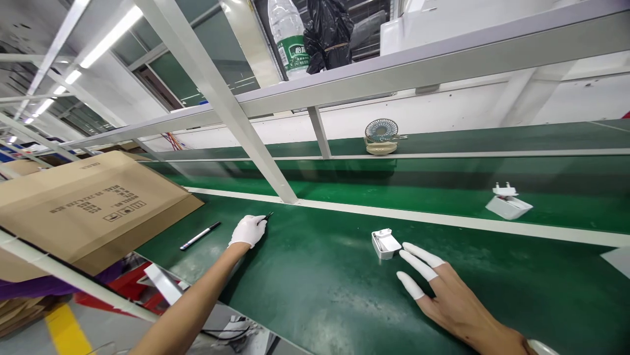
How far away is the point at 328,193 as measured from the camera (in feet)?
2.002

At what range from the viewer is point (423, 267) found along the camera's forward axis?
9.87 inches

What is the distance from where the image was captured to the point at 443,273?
23.9cm

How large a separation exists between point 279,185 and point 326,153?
0.465 meters

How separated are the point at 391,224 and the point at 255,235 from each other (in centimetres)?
38.7

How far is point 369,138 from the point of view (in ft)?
2.682

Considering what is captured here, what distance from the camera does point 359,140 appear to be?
1.083 metres

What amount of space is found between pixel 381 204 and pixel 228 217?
587 mm

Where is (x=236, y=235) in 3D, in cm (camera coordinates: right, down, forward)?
(-23.3, 21.4, 44.3)

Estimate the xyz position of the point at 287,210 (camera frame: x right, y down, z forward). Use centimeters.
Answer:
(-11.0, 15.5, 56.7)

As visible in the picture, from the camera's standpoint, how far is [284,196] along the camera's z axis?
550 millimetres

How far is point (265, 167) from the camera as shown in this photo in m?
0.454

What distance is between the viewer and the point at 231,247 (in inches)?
15.67

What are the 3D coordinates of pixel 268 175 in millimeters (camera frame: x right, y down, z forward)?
(-151, -14, 477)

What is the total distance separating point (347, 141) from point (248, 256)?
3.436 feet

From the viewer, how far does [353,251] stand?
37.6 cm
